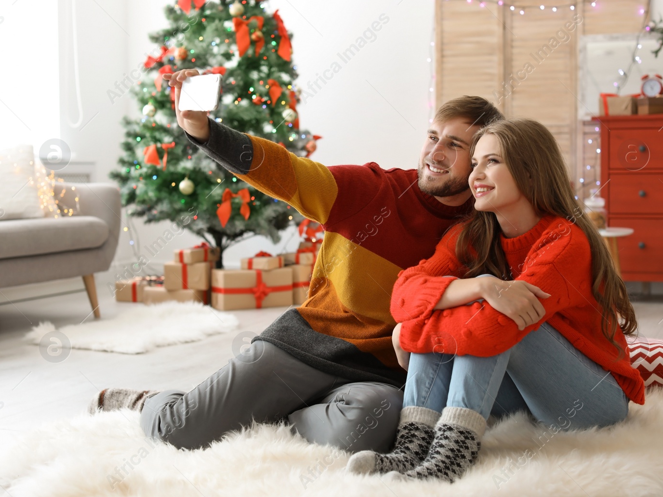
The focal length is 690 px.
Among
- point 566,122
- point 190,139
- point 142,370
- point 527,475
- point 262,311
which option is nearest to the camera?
point 527,475

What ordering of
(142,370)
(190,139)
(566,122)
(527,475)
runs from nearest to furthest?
(527,475) < (190,139) < (142,370) < (566,122)

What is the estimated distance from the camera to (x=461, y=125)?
4.88 ft

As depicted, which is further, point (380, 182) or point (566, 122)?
point (566, 122)

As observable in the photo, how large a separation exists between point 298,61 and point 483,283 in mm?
3553

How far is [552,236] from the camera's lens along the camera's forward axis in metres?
1.30

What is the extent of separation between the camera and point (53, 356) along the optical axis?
2459 millimetres

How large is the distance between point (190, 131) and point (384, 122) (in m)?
3.14

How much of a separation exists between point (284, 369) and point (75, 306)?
97.0 inches

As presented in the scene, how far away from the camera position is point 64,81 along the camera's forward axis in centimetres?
418

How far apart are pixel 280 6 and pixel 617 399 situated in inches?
148

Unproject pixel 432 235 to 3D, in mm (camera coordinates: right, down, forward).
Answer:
(226, -29, 1532)

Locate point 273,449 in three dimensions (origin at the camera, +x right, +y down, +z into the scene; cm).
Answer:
(-11, 39, 132)

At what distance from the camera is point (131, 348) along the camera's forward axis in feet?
8.32

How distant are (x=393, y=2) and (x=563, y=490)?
12.1 feet

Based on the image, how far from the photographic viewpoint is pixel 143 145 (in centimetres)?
348

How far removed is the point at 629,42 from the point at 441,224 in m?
2.92

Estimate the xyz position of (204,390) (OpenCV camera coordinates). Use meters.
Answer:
(-0.27, 0.30, 1.45)

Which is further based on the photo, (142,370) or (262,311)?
(262,311)

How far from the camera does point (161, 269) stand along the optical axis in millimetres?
4765

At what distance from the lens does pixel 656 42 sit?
12.4 feet

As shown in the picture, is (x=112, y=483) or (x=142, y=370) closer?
(x=112, y=483)

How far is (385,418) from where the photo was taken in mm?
1323
